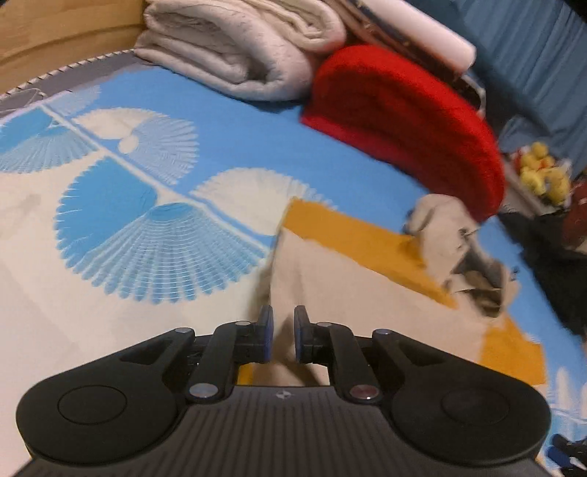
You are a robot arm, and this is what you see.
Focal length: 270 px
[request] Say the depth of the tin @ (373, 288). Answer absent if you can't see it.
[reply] absent
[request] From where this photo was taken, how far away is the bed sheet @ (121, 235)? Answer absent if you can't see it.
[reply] 25.6 centimeters
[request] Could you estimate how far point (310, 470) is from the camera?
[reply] 3.6 centimeters
